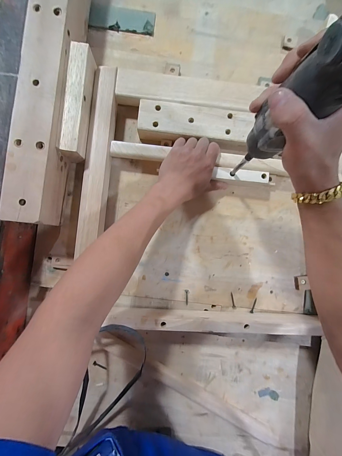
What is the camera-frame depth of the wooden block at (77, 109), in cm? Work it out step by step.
Opposite edges: (84, 43), (71, 160)
Physical size parallel to the image plane ≈ 19.3 cm
Size in the image = sqrt((84 - 71)^2 + (160 - 43)^2) = 118 px
Focal length ≈ 210 px
Depth = focal length * physical size / size in the image = 210 * 19.3 / 118 = 34.3 cm
